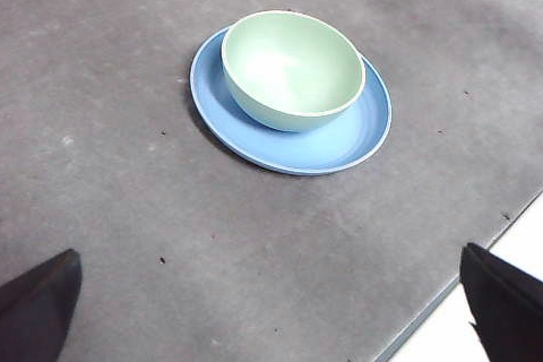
The gripper's remaining advance to be level with the bowl @ (293, 69) is 41.6 cm.
Aligning the TCP with the bowl @ (293, 69) requires a shift to the right.
